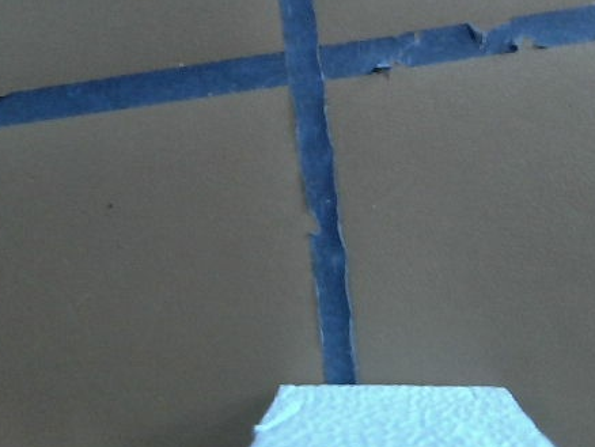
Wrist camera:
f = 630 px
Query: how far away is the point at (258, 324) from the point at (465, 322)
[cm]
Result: roughly 5.6 cm
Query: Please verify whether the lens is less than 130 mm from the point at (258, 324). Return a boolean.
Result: false
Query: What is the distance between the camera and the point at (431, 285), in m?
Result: roughly 0.170 m
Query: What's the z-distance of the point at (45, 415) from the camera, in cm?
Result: roughly 18.5 cm
